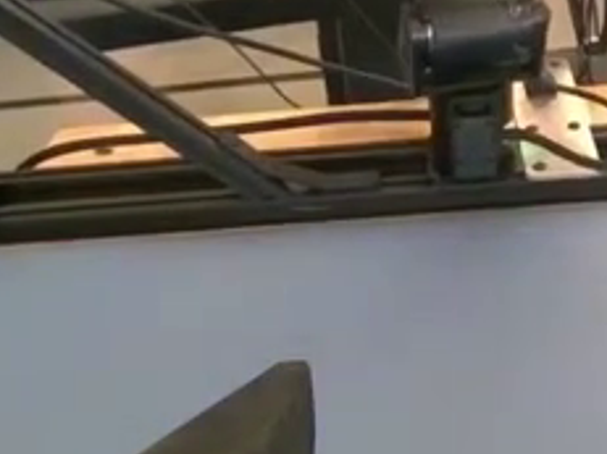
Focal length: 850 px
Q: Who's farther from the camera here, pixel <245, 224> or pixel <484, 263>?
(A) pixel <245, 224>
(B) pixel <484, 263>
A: A
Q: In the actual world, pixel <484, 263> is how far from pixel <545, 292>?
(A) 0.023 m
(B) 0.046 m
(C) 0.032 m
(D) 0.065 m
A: B
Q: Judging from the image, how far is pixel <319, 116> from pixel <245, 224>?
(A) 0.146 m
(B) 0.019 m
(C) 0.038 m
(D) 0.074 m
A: A
